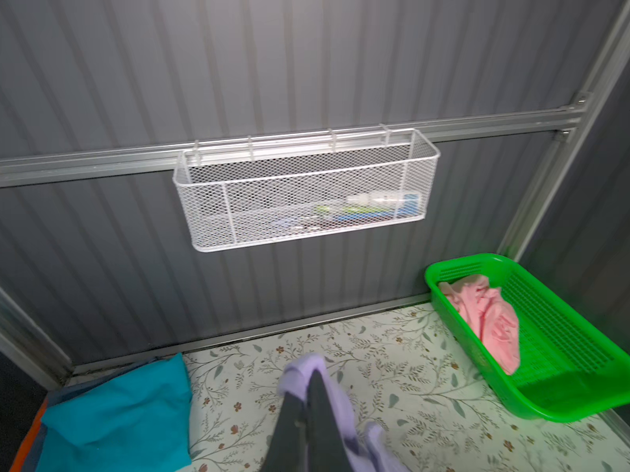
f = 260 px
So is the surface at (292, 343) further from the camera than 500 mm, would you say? Yes.
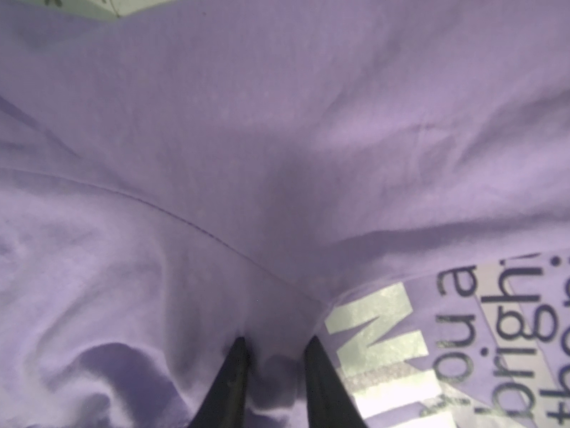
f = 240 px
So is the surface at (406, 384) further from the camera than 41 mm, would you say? Yes.
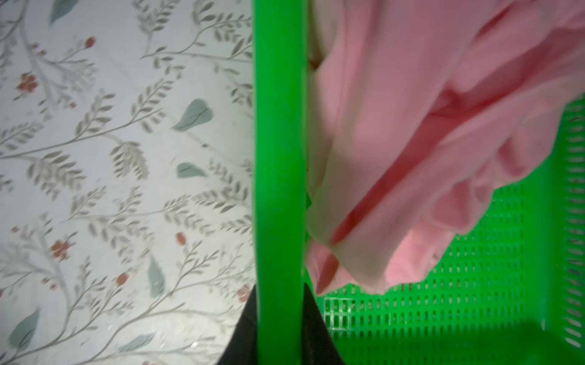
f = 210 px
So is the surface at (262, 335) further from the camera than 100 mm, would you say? No.
